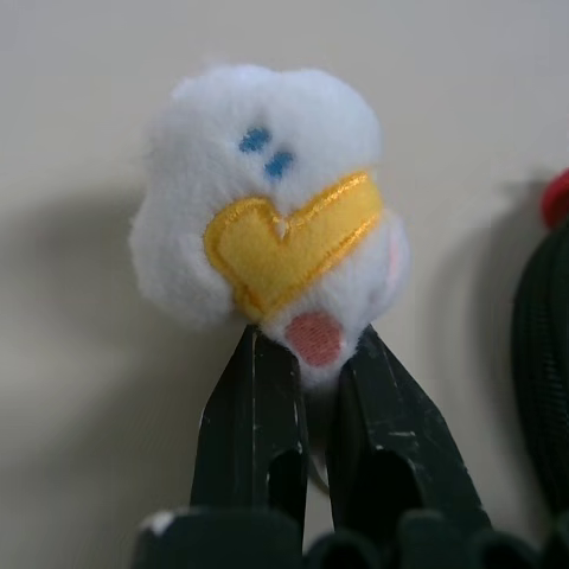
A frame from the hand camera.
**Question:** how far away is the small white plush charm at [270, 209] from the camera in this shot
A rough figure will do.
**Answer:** 3 inches.

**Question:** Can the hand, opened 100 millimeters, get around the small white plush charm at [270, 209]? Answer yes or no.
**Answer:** Yes.

